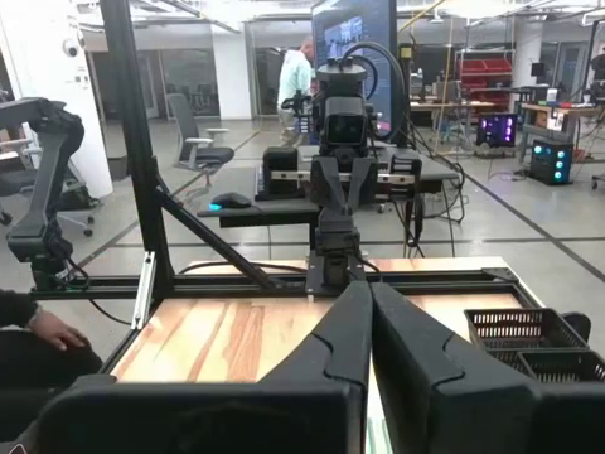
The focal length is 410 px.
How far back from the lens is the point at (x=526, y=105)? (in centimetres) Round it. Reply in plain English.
The z-distance from the camera to the point at (x=526, y=105) is 480 cm.

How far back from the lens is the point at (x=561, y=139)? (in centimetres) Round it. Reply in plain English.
The z-distance from the camera to the point at (x=561, y=139) is 449 cm.

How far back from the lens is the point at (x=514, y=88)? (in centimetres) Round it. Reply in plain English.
The z-distance from the camera to the point at (x=514, y=88) is 478 cm.

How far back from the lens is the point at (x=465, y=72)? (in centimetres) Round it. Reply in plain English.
The z-distance from the camera to the point at (x=465, y=72) is 482 cm.

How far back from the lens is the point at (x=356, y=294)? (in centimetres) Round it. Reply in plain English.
The z-distance from the camera to the point at (x=356, y=294) is 10 cm.

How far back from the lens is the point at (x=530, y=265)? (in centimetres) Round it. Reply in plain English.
The z-distance from the camera to the point at (x=530, y=265) is 273 cm.

